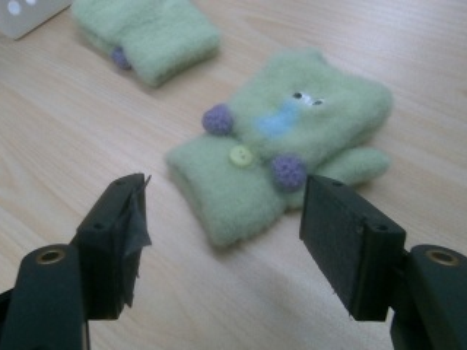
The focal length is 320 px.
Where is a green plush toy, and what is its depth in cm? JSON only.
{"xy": [289, 130], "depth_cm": 15.3}
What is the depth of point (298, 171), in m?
0.143
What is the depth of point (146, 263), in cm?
14.6
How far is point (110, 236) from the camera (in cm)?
6.9
